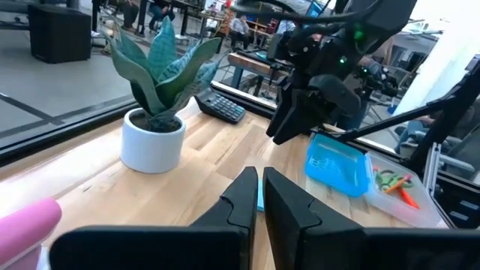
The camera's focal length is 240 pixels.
axial distance tip to the plant pot seen at (151, 148): 248 mm.
the plant pot seen at (151, 148) left/right of gripper: Left.
